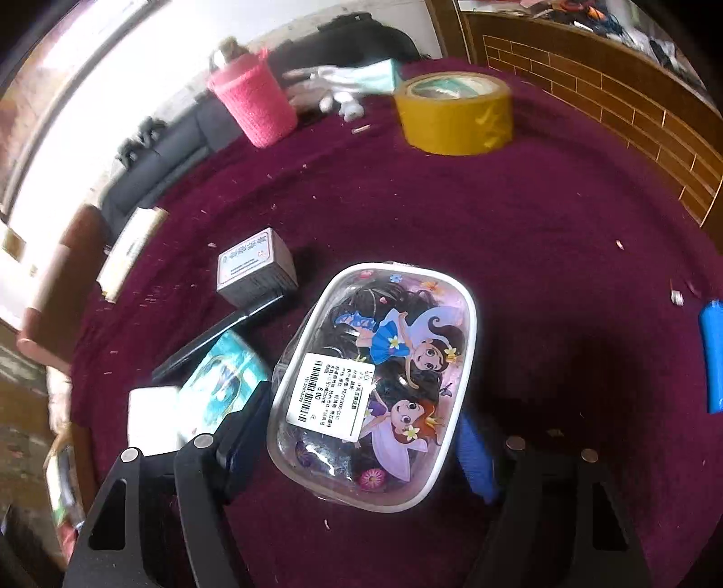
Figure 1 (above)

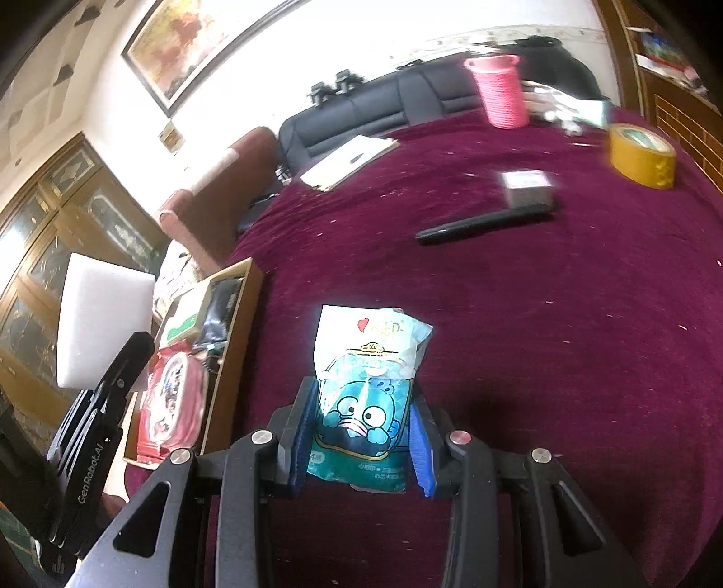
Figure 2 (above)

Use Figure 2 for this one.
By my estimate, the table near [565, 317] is 170 millimetres from the camera.
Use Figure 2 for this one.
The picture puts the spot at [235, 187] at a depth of 1374 millimetres.
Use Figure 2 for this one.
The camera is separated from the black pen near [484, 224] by 255 millimetres.
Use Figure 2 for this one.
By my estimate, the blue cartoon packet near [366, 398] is 97 millimetres from the camera.
